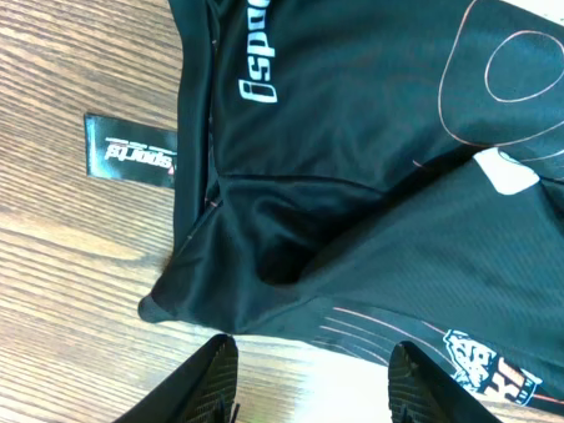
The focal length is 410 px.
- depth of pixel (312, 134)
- 16.7 cm
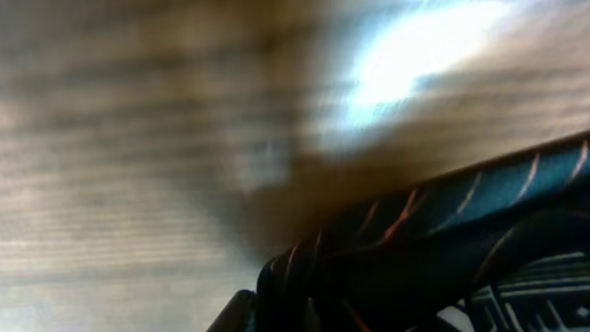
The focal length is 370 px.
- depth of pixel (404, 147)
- 7.7 cm
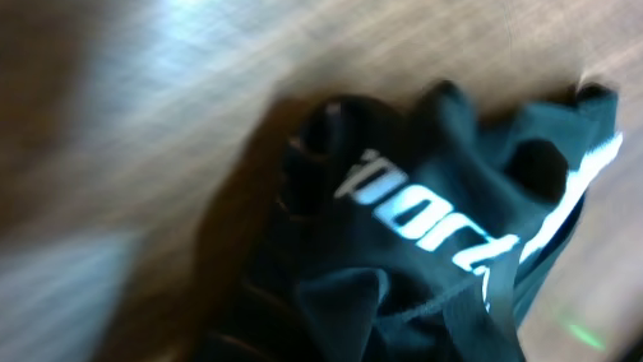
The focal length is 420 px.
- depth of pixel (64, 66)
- 7.5 cm
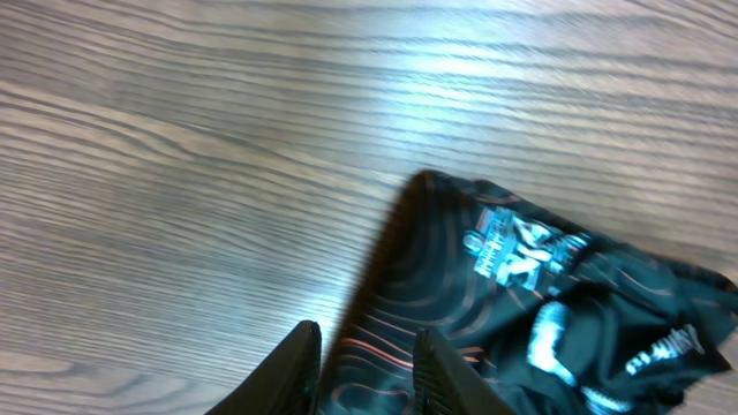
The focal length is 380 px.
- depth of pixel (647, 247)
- 23.8 cm
